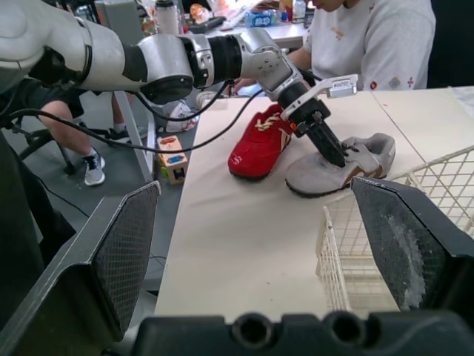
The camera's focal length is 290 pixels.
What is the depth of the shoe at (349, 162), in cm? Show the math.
Actual span ≈ 16.2 cm
Edge pixels: (286, 181), (394, 149)
Apparent span = √((394 - 286)² + (181 - 149)²) = 113 px
Distance = focal length × actual span / apparent span = 290 × 16.2 / 113 = 41.6 cm
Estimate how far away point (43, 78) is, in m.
0.286
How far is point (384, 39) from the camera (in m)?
0.747
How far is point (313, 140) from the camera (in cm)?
42.1
